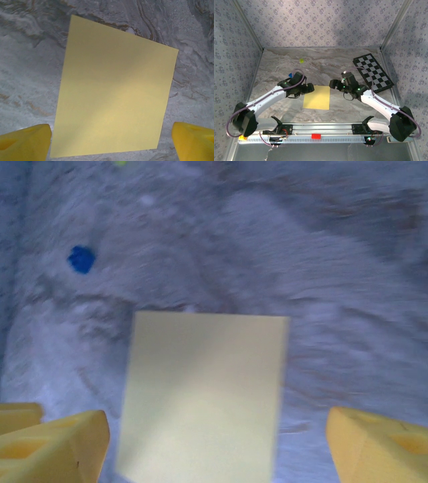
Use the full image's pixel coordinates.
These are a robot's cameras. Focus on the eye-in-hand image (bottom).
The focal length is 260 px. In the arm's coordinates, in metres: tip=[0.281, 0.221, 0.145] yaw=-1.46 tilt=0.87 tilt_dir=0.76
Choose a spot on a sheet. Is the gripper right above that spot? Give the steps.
Sheet: at (205, 395)
Going straight down, the gripper lands at: (318, 397)
Offset right in the image: about -0.107 m
Offset up in the image: about -0.001 m
Image right, in the arm's axes = (cos(yaw), sin(yaw)) = (cos(-1.46), sin(-1.46)) = (0.111, -0.994)
Image up, in the arm's axes = (-sin(yaw), cos(yaw)) = (0.994, 0.111)
Move = offset right * image right + offset up * image up = -0.107 * (0.111, -0.994) + (-0.001) * (0.994, 0.111) = (-0.013, 0.106) m
Goal = tip + move = (0.281, 0.221) + (-0.013, 0.106) = (0.268, 0.327) m
Distance to move = sqrt((-0.013)^2 + 0.106^2) = 0.107 m
Lined up (within 0.02 m)? 0.107 >= 0.02, so no
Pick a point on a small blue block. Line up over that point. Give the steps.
Small blue block: at (81, 259)
Going straight down, the gripper lands at: (318, 397)
Offset right in the image: about -0.318 m
Offset up in the image: about 0.195 m
Image right, in the arm's axes = (cos(yaw), sin(yaw)) = (cos(-1.46), sin(-1.46)) = (0.111, -0.994)
Image up, in the arm's axes = (-sin(yaw), cos(yaw)) = (0.994, 0.111)
Move = offset right * image right + offset up * image up = -0.318 * (0.111, -0.994) + 0.195 * (0.994, 0.111) = (0.159, 0.338) m
Goal = tip + move = (0.281, 0.221) + (0.159, 0.338) = (0.440, 0.559) m
Distance to move = sqrt(0.159^2 + 0.338^2) = 0.374 m
Lined up to begin with (within 0.02 m)? 0.374 >= 0.02, so no
